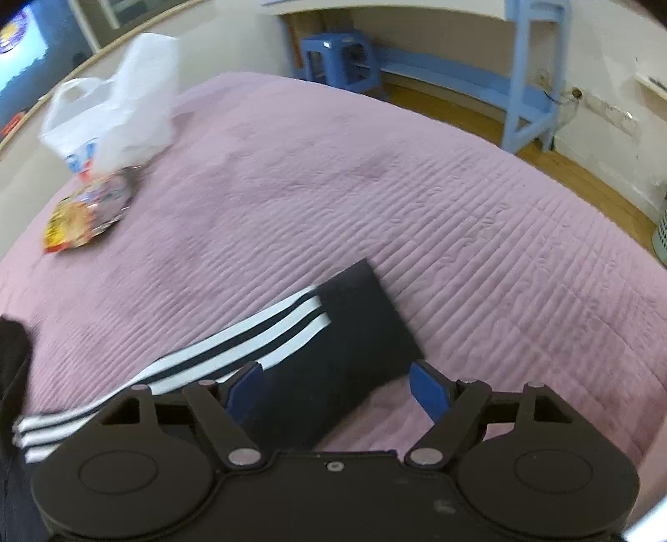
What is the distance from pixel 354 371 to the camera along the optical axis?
22.6 cm

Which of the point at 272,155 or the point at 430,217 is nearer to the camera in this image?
the point at 430,217

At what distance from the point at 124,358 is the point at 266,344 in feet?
0.619

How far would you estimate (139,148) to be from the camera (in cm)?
48.3

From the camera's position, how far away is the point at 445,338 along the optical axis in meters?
0.229

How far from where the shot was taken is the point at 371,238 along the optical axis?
296mm

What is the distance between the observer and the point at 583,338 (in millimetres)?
198

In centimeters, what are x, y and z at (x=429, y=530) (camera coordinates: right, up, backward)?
(1.5, -3.8, -3.7)

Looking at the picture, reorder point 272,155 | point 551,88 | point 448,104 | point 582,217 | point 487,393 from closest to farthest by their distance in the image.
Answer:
point 487,393
point 582,217
point 272,155
point 551,88
point 448,104

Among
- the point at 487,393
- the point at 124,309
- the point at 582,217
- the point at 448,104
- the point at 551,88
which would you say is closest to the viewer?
the point at 487,393

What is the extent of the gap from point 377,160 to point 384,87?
61.70 inches

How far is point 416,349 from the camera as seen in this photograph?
228 millimetres

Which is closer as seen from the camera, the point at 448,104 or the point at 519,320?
the point at 519,320

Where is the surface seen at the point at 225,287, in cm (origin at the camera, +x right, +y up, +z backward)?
(-11.5, 0.5, -30.2)

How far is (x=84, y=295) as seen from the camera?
36.4cm

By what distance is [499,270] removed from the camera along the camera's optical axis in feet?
0.817

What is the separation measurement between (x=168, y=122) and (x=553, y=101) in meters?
1.461

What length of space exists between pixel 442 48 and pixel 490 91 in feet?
1.286

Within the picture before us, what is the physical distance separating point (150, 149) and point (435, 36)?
4.893ft

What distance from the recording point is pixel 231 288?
29.9 centimetres

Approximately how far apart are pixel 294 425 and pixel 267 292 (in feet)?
0.415

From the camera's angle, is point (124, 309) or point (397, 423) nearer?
point (397, 423)

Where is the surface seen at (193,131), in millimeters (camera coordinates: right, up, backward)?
(-323, 361, -570)
